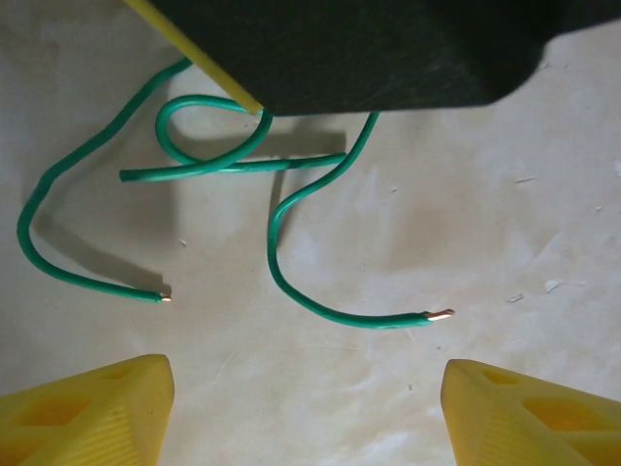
(1) What distance separates point x=66, y=24 from the camera? Report lengths in cm.
Solution: 10.3 centimeters
(2) Based on this photo, what's the distance between point x=19, y=395 and point x=302, y=353? Report lengths in cm.
Solution: 7.2 centimeters
(3) how much farther is point x=548, y=267 compared to point x=302, y=353
Report lengths in cm.
Solution: 2.3 centimeters
(4) Measure point x=550, y=331 to point x=274, y=396, straight line. Report lengths in cm.
Solution: 10.4 centimeters
(5) Tell me the distance from the viewpoint to point x=550, y=331. Report lengths in cm.
Solution: 14.3 centimeters
(6) How far does the camera sit from point x=610, y=145? Report lengths in cm.
Solution: 14.9 centimeters
(7) depth of point x=19, y=395
Report lengths in cm.
Solution: 6.9 centimeters
